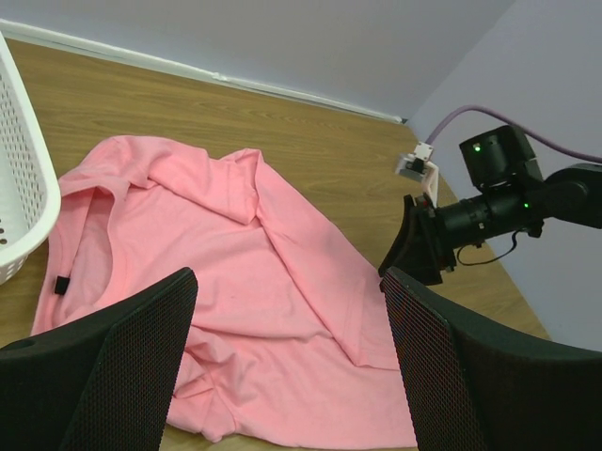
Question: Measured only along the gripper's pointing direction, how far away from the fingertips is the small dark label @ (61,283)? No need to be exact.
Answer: 9 cm.

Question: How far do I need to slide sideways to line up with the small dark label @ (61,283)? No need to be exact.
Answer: Left: 21 cm.

